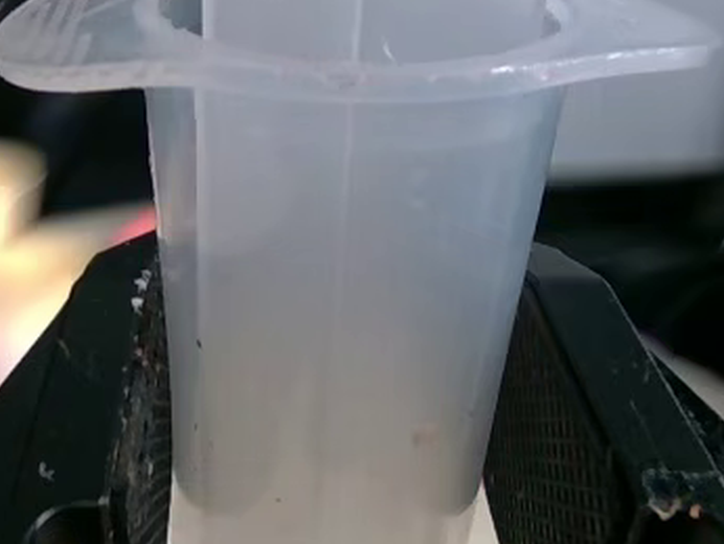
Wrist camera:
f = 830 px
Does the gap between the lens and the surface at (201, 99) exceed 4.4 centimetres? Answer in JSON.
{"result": true}

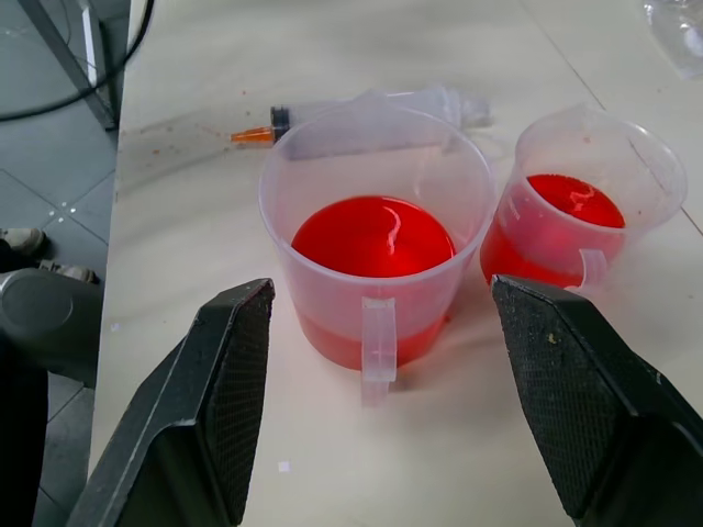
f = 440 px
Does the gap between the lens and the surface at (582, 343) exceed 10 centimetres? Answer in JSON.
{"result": false}

